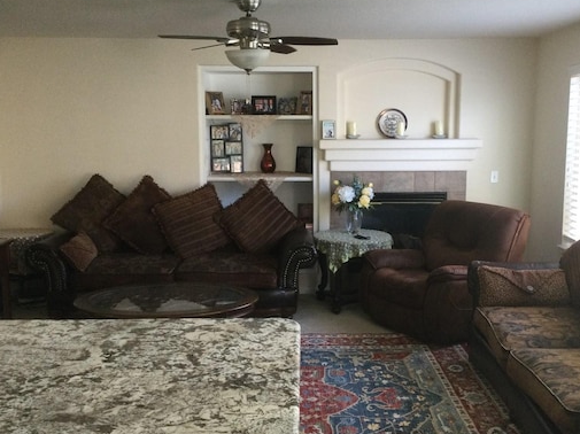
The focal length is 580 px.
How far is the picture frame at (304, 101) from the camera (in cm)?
554.7
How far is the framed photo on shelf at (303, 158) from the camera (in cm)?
567.2
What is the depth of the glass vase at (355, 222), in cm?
526.2
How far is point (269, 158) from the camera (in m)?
5.668
